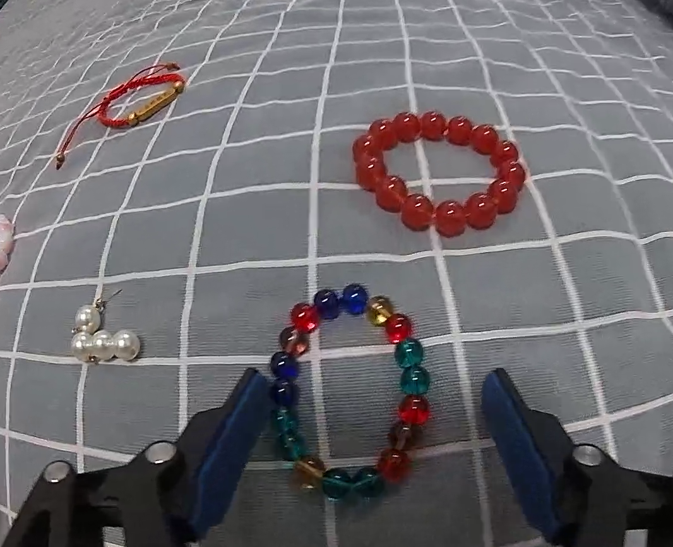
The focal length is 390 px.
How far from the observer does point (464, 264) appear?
5.59 inches

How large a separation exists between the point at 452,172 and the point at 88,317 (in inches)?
6.75

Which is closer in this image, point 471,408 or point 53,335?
point 471,408

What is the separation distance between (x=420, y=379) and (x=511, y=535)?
0.061 meters

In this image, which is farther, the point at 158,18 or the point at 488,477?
the point at 158,18

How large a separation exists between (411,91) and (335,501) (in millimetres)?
201

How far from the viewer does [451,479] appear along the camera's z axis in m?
0.104

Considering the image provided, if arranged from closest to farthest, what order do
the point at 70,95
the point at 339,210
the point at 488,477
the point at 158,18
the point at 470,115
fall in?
the point at 488,477
the point at 339,210
the point at 470,115
the point at 70,95
the point at 158,18

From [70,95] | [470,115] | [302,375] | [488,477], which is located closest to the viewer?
[488,477]

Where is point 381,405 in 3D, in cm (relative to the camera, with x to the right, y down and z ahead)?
(1.4, 4.2, 11.9)

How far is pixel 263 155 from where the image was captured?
0.588 ft

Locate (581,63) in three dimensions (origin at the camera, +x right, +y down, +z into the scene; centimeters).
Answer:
(17.7, -16.0, 21.7)

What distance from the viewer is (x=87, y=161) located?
202mm

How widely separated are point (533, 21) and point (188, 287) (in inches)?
13.40

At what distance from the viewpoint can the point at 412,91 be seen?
199mm

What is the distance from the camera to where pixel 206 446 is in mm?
76

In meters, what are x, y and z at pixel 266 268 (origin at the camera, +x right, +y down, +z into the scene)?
(-0.027, -0.002, 0.148)

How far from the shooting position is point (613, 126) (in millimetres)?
175

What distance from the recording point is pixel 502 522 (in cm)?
9.5

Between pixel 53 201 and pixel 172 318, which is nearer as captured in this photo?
pixel 172 318

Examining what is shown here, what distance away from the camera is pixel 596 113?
0.599ft

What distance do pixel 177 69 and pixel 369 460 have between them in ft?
0.934

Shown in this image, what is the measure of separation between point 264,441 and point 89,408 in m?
0.075
